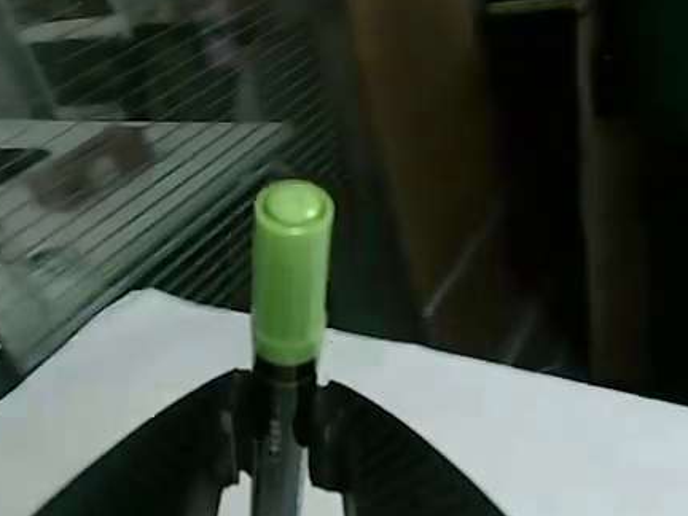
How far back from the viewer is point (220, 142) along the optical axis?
40.55 inches

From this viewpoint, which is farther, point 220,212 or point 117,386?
point 220,212

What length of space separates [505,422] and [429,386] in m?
0.075

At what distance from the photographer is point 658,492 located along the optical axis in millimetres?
478

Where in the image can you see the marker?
[289, 282]

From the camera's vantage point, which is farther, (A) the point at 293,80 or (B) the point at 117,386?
(A) the point at 293,80

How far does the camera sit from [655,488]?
48.0 centimetres

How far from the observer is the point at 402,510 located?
9.8 cm

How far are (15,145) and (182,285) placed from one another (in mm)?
313

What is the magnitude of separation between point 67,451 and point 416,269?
2.776 ft

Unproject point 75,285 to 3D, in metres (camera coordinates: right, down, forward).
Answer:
(-0.323, 0.033, 0.853)

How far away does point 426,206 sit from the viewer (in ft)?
4.538

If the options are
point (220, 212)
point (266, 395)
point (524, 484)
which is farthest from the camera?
point (220, 212)

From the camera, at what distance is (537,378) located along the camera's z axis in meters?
0.582

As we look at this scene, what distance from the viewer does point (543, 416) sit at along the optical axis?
55.1 centimetres

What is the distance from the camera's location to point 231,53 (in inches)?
40.32

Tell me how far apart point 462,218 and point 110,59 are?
0.854 m

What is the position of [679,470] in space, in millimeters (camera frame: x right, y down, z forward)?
(220, 140, 488)
